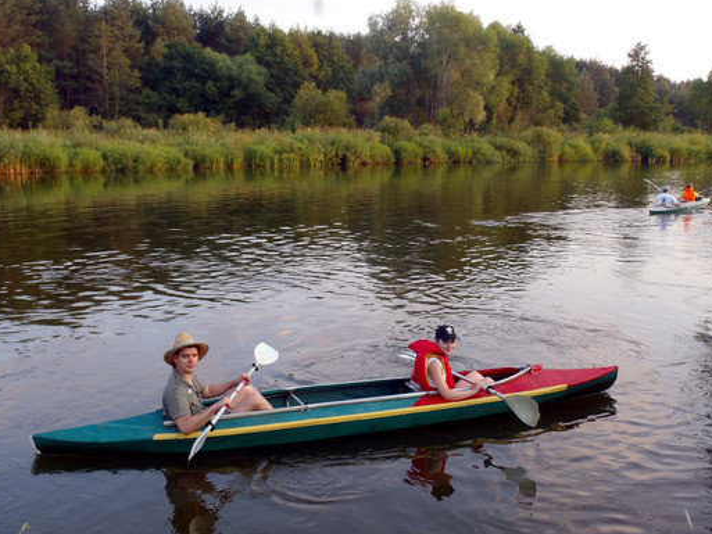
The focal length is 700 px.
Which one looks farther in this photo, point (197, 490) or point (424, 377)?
point (424, 377)

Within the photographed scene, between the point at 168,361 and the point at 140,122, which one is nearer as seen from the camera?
the point at 168,361

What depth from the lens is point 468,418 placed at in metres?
6.89

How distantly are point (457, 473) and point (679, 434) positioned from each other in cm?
225

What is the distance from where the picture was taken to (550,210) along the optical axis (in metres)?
23.6

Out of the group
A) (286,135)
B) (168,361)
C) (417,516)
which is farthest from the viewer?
(286,135)

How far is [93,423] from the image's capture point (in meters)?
6.72

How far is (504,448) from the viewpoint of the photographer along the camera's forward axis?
6502mm

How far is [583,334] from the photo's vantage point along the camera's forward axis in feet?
31.6

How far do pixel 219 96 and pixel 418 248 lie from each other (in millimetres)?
44240

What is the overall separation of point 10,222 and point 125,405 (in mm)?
14010

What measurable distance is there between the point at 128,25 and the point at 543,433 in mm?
60446

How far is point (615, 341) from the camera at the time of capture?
30.5ft

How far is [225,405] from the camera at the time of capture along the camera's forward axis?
20.6 feet

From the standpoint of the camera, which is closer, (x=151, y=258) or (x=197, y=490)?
(x=197, y=490)

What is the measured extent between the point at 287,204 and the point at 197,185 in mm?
7446

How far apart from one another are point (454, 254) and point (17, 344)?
921cm

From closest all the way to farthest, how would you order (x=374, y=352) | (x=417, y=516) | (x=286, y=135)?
(x=417, y=516) < (x=374, y=352) < (x=286, y=135)

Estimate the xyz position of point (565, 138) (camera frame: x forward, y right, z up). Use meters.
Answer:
(53.48, 16.03, 9.84)

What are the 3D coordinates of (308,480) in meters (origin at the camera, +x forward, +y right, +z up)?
(5.98, -0.40, -1.83)

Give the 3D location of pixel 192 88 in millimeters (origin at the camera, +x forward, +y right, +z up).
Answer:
(55781, -12506, 13712)

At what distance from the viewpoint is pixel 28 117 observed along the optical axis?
49728 mm

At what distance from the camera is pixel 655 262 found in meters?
14.6
